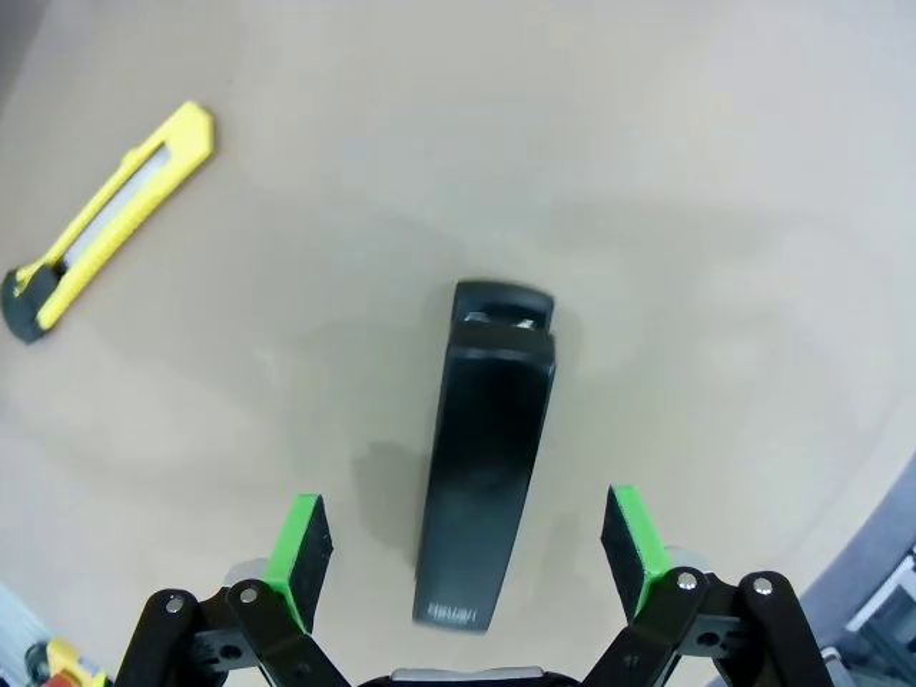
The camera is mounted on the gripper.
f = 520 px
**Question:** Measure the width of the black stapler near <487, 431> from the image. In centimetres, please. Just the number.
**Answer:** 2.7

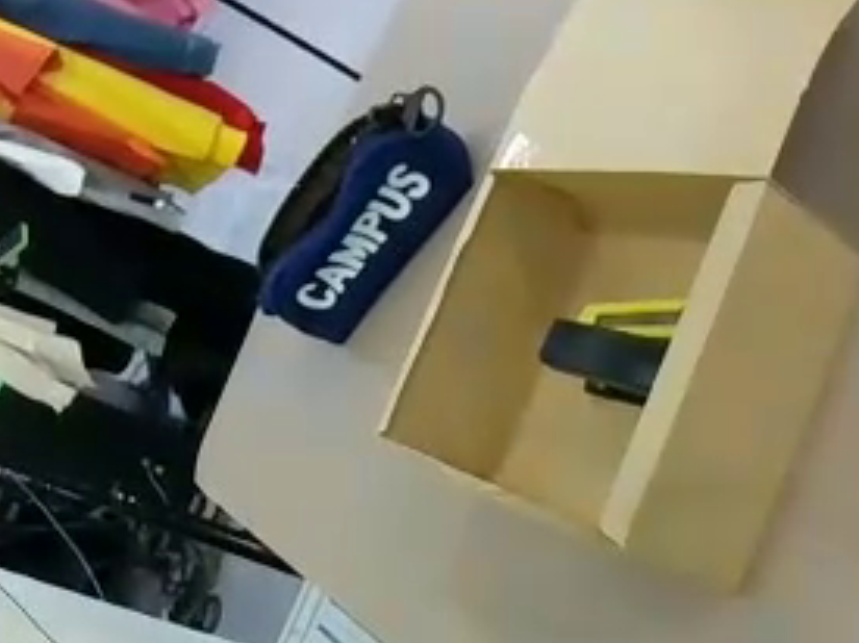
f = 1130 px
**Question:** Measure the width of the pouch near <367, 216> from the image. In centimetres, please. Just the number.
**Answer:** 11.4

